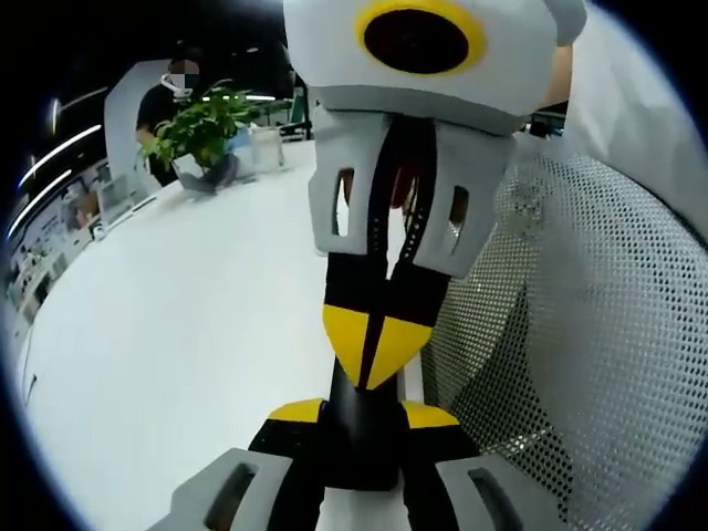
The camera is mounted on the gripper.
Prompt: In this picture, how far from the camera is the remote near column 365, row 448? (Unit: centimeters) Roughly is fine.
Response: Roughly 8 centimeters.

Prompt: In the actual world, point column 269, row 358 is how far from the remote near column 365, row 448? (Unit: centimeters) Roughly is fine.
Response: Best guess: 9 centimeters.

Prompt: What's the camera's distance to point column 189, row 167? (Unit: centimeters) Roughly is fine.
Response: Point column 189, row 167 sits about 45 centimeters away.

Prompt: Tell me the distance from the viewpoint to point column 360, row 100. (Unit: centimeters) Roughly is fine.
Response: Approximately 6 centimeters.

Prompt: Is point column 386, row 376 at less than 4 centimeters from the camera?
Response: no

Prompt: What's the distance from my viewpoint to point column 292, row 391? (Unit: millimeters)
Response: About 131 millimeters.

